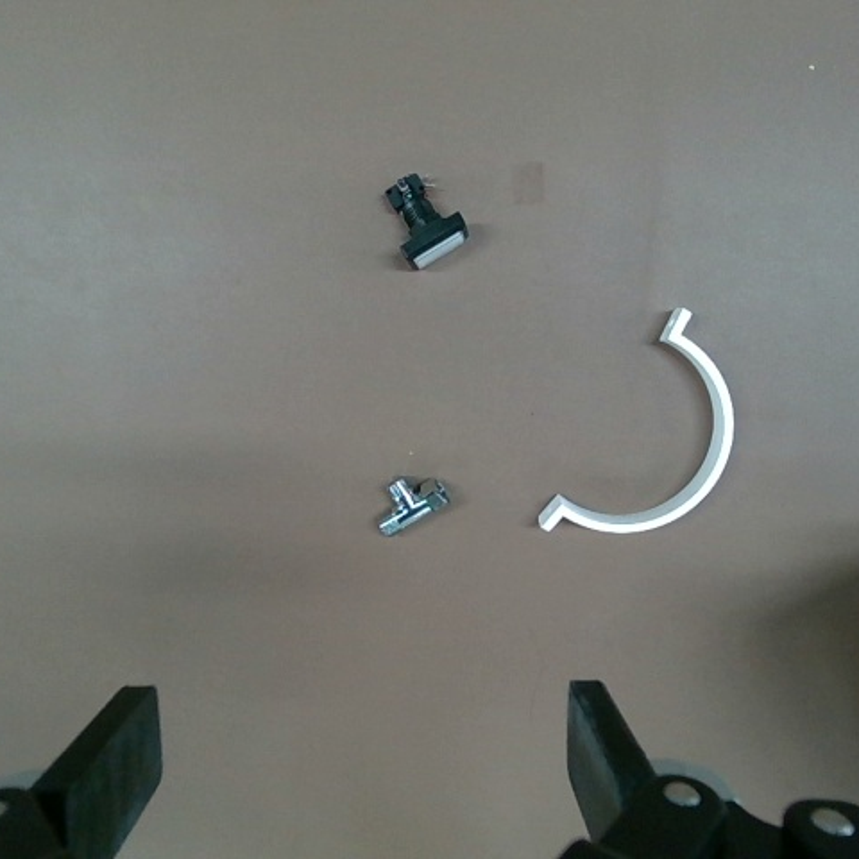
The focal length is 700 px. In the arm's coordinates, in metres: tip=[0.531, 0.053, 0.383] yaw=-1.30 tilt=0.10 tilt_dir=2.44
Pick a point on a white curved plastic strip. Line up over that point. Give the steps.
White curved plastic strip: pixel (689, 496)
Where the gripper would land: (441, 443)
Offset right in the image ≈ 0.188 m
Offset up in the image ≈ -0.040 m
Image right, in the arm's axes = (cos(yaw), sin(yaw)) = (cos(-1.30), sin(-1.30)) = (0.267, -0.964)
Image up, in the arm's axes = (-sin(yaw), cos(yaw)) = (0.964, 0.267)
Move = offset right * image right + offset up * image up = 0.188 * (0.267, -0.964) + (-0.040) * (0.964, 0.267) = (0.012, -0.192) m
New position = tip + move = (0.531, 0.053) + (0.012, -0.192) = (0.543, -0.139) m
Distance to move = sqrt(0.012^2 + (-0.192)^2) = 0.192 m
Lined up already (within 0.02 m)? 0.192 >= 0.02, so no
